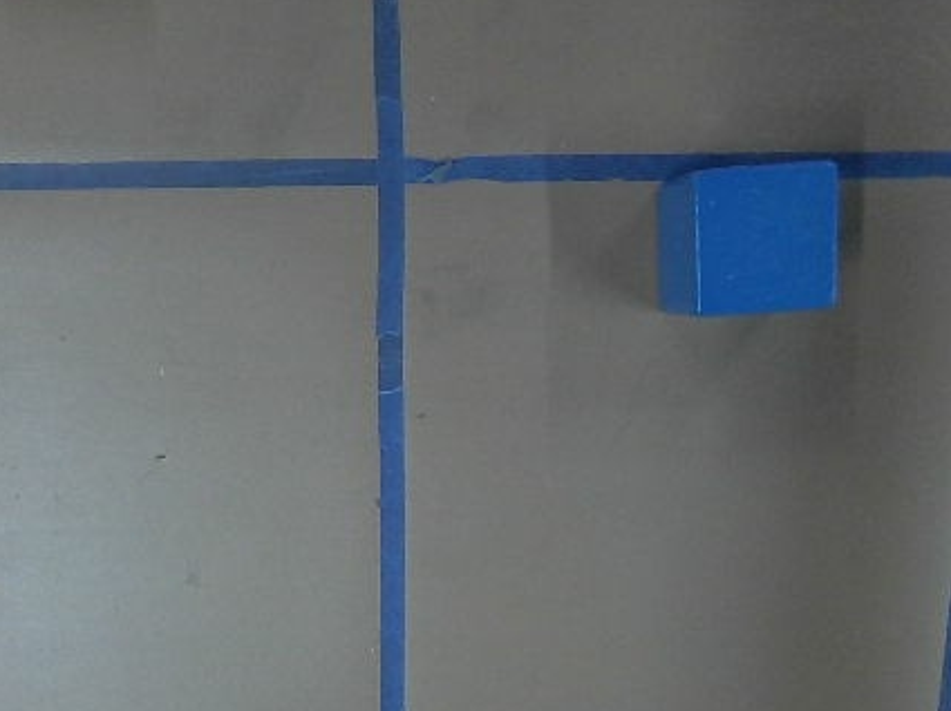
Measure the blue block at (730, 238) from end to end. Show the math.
Physical span ≈ 6.1 cm
Opposite edges: (661, 238), (835, 238)
Span in pixels = 835 − 661 = 174 px
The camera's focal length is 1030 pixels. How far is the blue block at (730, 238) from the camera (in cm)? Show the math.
Depth = focal length × physical span / span in pixels = 1030 × 6.1 / 174 = 36.1 cm
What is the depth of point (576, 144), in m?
0.40
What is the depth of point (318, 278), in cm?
40.6
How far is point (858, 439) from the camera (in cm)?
42.0
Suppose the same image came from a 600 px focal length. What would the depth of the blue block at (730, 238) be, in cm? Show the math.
Depth = focal length × physical span / span in pixels = 600 × 6.1 / 174 = 21.0 cm
